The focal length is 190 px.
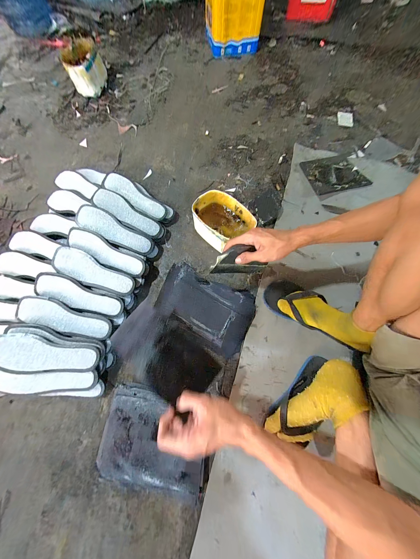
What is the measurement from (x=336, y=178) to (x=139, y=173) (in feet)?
2.434

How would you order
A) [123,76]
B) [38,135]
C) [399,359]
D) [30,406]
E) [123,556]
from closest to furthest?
[399,359], [123,556], [30,406], [38,135], [123,76]

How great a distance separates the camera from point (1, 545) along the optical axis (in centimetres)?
43.4

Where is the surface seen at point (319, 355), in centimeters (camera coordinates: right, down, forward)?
(30.4, 21.2, 52.4)

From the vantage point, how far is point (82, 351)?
479 mm

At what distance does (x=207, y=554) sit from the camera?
0.411 meters

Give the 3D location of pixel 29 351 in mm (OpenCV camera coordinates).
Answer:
(-433, 173, 454)

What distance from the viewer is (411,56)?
89.0 centimetres

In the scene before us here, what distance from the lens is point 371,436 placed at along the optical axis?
339 millimetres

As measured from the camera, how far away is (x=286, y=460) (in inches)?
10.37

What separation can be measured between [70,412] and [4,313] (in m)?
0.331

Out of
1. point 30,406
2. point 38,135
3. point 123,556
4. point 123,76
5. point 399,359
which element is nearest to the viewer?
point 399,359

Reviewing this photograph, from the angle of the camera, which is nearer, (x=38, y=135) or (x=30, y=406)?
(x=30, y=406)

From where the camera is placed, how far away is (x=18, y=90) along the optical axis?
3.069 ft

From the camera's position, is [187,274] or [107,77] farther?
[107,77]

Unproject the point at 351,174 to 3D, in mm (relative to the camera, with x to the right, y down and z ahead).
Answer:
(512, -381, 680)

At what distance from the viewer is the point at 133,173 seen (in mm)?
785

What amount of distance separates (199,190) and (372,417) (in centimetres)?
78.6

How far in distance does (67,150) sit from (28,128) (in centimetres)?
23.9

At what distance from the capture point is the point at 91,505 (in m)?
0.451

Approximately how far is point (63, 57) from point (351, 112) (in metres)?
1.349

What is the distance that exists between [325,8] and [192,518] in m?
2.023

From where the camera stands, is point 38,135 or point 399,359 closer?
point 399,359
